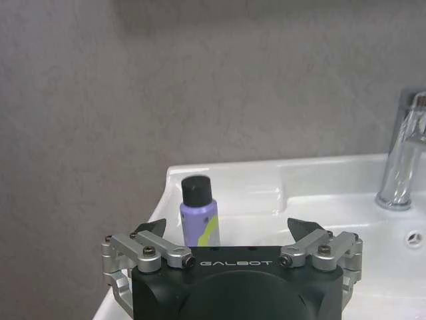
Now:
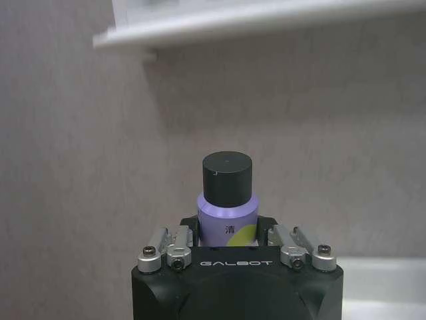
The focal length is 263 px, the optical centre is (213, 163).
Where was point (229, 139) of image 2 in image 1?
[189, 39]
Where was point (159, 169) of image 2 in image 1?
[117, 75]
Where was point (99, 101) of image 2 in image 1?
out of view
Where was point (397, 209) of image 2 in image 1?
[344, 109]
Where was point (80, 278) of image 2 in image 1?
[37, 203]
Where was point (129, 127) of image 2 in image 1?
[82, 29]
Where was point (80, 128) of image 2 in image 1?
[25, 30]
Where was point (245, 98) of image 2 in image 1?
out of view
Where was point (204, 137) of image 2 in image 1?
[163, 39]
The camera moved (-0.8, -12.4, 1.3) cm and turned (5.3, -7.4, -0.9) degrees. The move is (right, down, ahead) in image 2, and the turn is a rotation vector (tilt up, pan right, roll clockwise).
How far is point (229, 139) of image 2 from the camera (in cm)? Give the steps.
Same point in image 1: (189, 39)
Lens distortion: small
Corrected for the turn = (189, 39) rotated by (-5.3, 7.4, 0.9) degrees = (225, 68)
Disparity in y = 68 - 139 = -71 px
Pixels from centre = 68 - 163 = -95 px
Depth = (focal length · move down - pixels from centre · move ahead) / disparity = (263 · (-12.4) - (-95) · 1.3) / (-71) = (-3261.2 - (-123.5)) / (-71) = -3137.7 / (-71) = 44.2 cm
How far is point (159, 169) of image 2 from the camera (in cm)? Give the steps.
Same point in image 1: (117, 75)
Lens distortion: small
Corrected for the turn = (117, 75) rotated by (-5.3, 7.4, 0.9) degrees = (157, 103)
Disparity in y = 103 - 169 = -66 px
Pixels from centre = 103 - 163 = -60 px
Depth = (focal length · move down - pixels from centre · move ahead) / disparity = (263 · (-12.4) - (-60) · 1.3) / (-66) = (-3261.2 - (-78)) / (-66) = -3183.2 / (-66) = 48.2 cm
